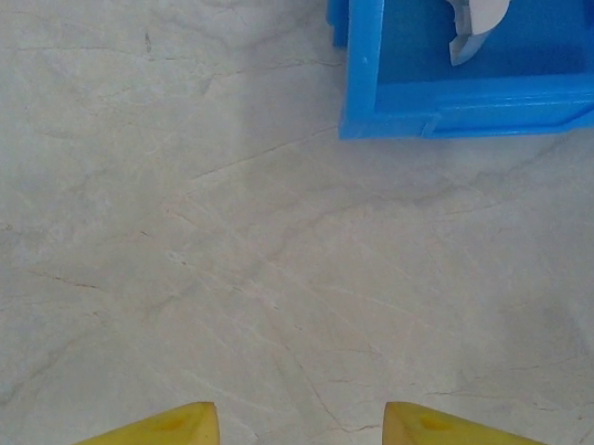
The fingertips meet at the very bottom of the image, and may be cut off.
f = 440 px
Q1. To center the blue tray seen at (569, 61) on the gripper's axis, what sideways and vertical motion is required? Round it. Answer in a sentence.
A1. It's 15 centimetres right and 7 centimetres up.

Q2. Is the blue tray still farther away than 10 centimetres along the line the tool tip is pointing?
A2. yes

